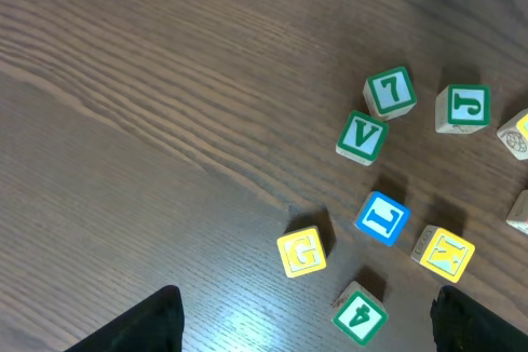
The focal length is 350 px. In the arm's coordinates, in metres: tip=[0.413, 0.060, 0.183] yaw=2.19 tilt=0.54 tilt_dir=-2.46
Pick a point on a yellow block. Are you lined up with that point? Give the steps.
Yellow block: pixel (300, 248)
Going straight down, the gripper lands at: (311, 248)
Offset right in the picture ≈ -0.008 m
Offset up in the picture ≈ -0.001 m
Picture right, in the arm's axes = (cos(yaw), sin(yaw)) = (cos(2.19), sin(2.19)) = (-0.580, 0.814)
Picture up, in the arm's axes = (-sin(yaw), cos(yaw)) = (-0.814, -0.580)
Move = offset right * picture right + offset up * picture up = -0.008 * (-0.580, 0.814) + (-0.001) * (-0.814, -0.580) = (0.005, -0.006) m
New position = tip + move = (0.413, 0.060) + (0.005, -0.006) = (0.418, 0.054) m
Distance to move = sqrt(0.005^2 + (-0.006)^2) = 0.008 m
Lined up (within 0.02 m)? 0.008 < 0.02, so yes
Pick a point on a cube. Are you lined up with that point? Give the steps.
Cube: pixel (390, 94)
Going straight down, the gripper lands at: (311, 248)
Offset right in the picture ≈ 0.058 m
Offset up in the picture ≈ 0.112 m
Picture right, in the arm's axes = (cos(yaw), sin(yaw)) = (cos(2.19), sin(2.19)) = (-0.580, 0.814)
Picture up, in the arm's axes = (-sin(yaw), cos(yaw)) = (-0.814, -0.580)
Move = offset right * picture right + offset up * picture up = 0.058 * (-0.580, 0.814) + 0.112 * (-0.814, -0.580) = (-0.125, -0.018) m
New position = tip + move = (0.413, 0.060) + (-0.125, -0.018) = (0.288, 0.042) m
Distance to move = sqrt((-0.125)^2 + (-0.018)^2) = 0.126 m
Lined up (within 0.02 m)? 0.126 >= 0.02, so no
